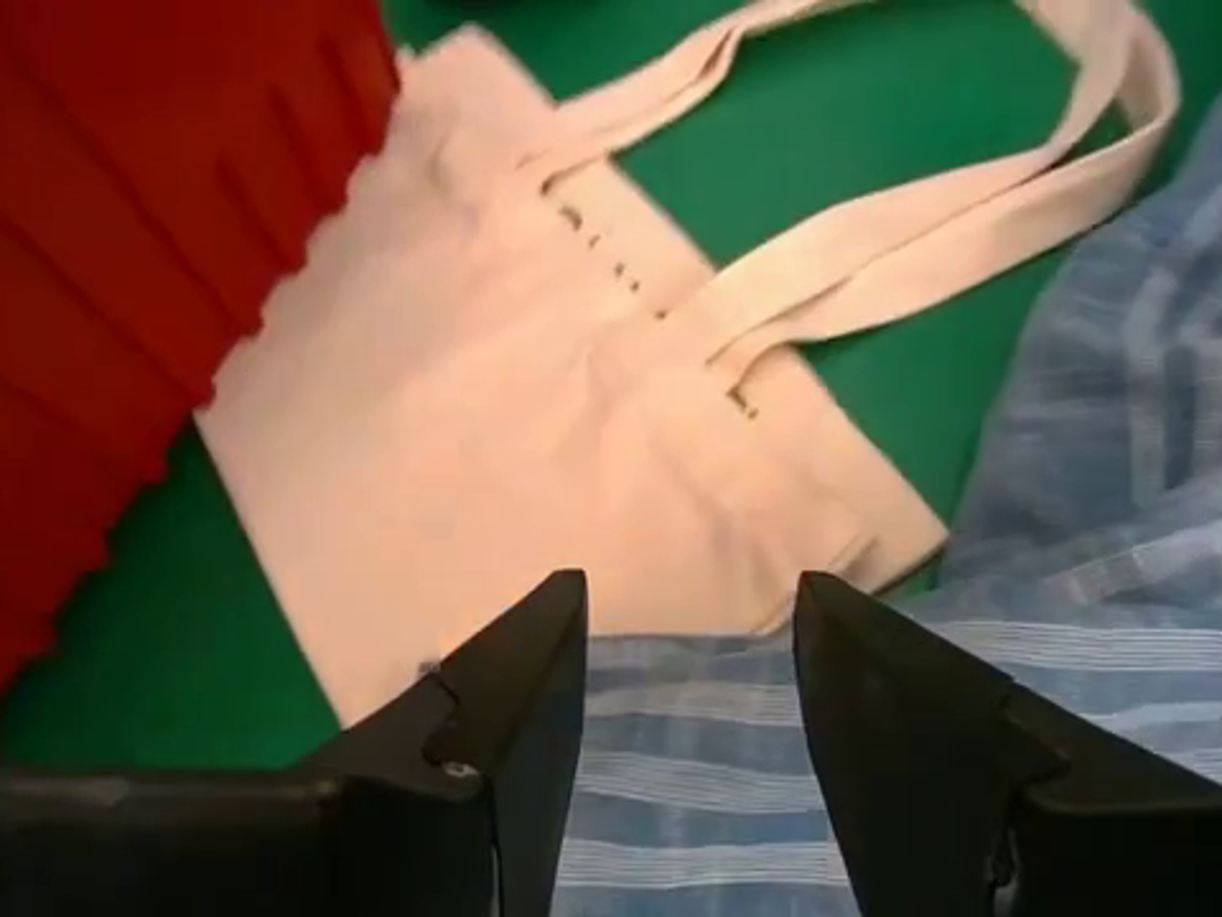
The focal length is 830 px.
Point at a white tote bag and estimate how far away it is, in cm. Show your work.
Position in the image: (518, 406)
Edge pixels: (199, 421), (1097, 222)
Size in pixels = √((1097 - 199)² + (421 - 222)²) = 920 px
Physical size ≈ 32.5 cm
Distance from the camera = focal length × physical size / size in pixels = 830 × 32.5 / 920 = 29.3 cm
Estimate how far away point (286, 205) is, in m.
0.30
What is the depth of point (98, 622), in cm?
27.2
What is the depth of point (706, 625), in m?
0.24
